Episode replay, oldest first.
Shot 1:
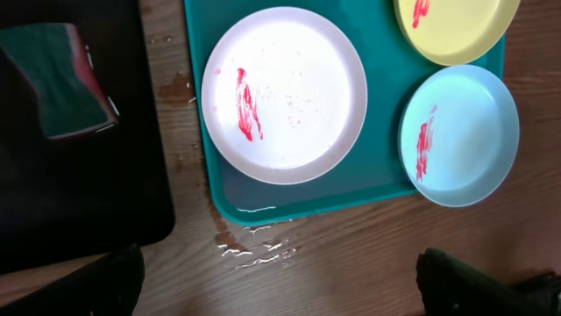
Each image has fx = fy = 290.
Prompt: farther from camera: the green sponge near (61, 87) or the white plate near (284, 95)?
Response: The white plate

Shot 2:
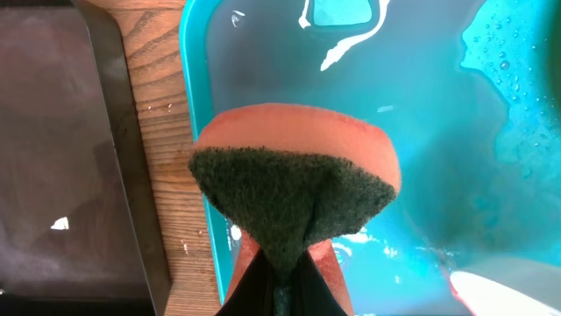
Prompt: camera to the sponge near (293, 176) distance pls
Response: Approximately 7cm

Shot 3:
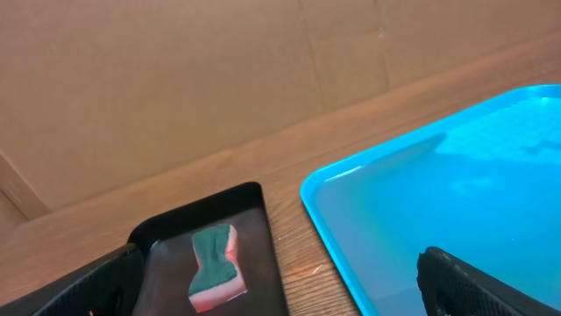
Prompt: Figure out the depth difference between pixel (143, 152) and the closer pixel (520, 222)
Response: Approximately 35cm

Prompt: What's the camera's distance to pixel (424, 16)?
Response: Approximately 57cm

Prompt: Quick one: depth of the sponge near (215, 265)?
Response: Approximately 30cm

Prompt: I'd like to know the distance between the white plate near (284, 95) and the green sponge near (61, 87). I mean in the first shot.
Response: Approximately 21cm

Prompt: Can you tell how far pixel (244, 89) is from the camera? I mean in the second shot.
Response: Approximately 20cm

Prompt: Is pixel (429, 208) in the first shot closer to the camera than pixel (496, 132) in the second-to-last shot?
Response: No

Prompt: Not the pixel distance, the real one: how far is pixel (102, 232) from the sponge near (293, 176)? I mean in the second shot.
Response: Approximately 25cm

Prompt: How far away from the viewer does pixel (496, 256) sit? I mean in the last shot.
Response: Approximately 24cm

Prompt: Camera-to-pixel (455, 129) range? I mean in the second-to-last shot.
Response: Approximately 20cm

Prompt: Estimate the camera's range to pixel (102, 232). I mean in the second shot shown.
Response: Approximately 25cm

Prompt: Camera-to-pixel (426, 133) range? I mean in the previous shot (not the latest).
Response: Approximately 20cm

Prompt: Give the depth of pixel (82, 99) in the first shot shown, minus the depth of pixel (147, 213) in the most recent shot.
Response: -25cm

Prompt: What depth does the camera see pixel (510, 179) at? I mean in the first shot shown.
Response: Approximately 46cm

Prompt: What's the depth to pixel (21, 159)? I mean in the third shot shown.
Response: Approximately 58cm

